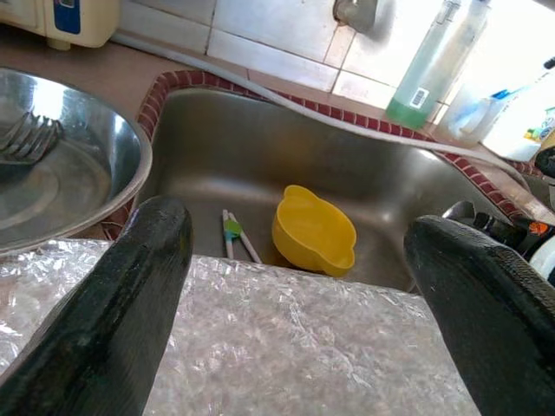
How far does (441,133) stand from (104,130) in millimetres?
507

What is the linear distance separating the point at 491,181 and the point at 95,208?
475 mm

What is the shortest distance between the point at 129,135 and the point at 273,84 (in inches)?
12.03

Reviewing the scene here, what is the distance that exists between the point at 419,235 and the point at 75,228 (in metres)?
0.12

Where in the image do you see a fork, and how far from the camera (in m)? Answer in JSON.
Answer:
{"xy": [30, 139], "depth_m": 0.207}

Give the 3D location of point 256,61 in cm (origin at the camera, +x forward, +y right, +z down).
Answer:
(48.5, -3.4, -20.7)

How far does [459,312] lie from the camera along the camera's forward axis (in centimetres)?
7.8

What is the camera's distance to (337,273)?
39.6 centimetres

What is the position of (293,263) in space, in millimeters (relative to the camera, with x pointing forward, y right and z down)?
(415, 16, 67)

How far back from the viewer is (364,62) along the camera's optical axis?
517 mm

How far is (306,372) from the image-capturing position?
4.52 inches

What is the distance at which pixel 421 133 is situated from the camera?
20.81 inches

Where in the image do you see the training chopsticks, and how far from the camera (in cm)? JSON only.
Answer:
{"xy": [234, 236], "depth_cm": 42.7}

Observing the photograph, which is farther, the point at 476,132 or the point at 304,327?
the point at 476,132

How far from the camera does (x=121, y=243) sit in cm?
7.3

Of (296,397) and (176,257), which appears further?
(296,397)

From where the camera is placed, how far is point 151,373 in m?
0.08

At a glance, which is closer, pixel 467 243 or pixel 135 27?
pixel 467 243

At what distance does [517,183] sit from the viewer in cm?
49.1
